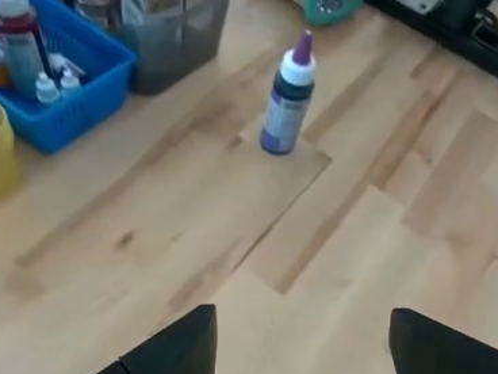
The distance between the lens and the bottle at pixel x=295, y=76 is 35.4 centimeters.
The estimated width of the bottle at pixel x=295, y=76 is 3.2 centimeters.
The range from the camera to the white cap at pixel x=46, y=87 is 36.1 centimeters.
